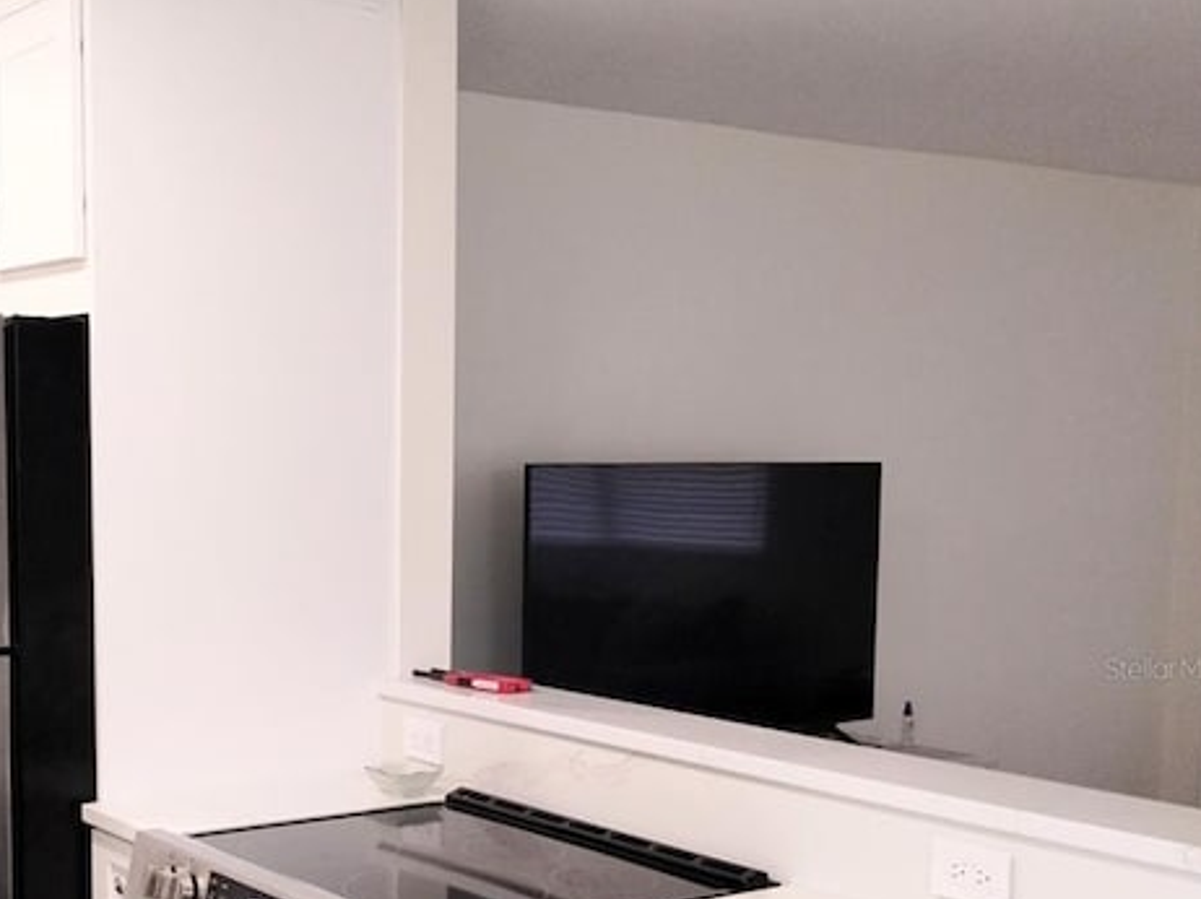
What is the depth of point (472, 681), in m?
3.332
